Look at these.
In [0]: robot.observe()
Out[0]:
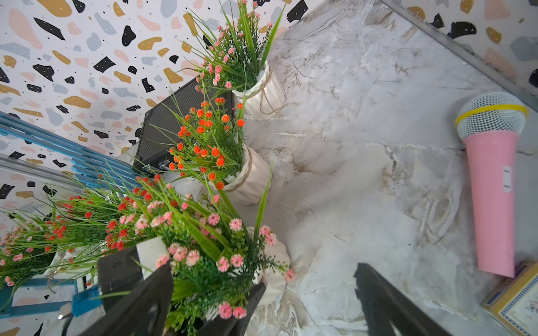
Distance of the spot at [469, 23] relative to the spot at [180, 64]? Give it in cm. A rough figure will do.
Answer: 63 cm
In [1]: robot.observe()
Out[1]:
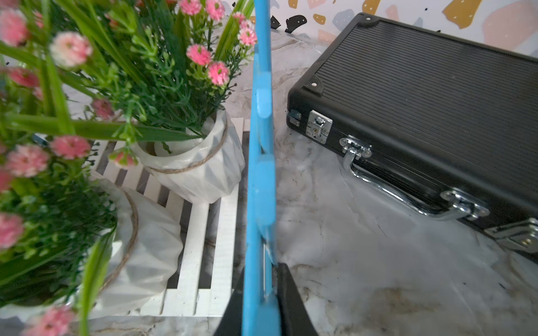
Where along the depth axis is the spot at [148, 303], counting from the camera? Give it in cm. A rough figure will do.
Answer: 18 cm
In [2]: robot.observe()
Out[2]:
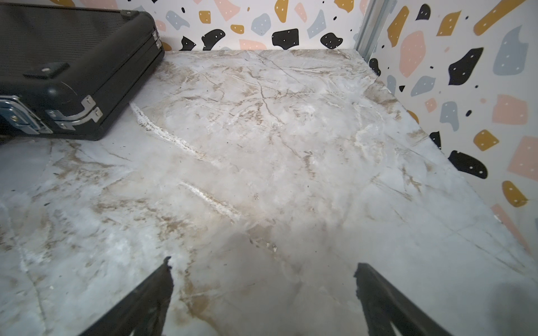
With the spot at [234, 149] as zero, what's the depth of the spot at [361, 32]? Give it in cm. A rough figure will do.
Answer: 17 cm
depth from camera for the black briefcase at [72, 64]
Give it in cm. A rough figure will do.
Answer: 19 cm
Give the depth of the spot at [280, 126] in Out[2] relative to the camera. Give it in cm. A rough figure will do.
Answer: 24 cm
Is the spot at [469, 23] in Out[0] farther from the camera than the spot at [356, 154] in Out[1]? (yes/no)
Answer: yes
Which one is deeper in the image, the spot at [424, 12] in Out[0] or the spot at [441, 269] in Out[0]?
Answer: the spot at [424, 12] in Out[0]
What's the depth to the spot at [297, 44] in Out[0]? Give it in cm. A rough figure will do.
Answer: 46 cm
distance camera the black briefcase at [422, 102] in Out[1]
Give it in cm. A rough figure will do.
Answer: 20 cm
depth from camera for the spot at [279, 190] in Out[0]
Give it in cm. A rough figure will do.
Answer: 33 cm
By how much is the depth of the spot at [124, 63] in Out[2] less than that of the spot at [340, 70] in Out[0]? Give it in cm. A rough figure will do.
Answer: 13 cm
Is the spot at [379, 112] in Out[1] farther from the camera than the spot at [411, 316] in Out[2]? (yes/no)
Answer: yes
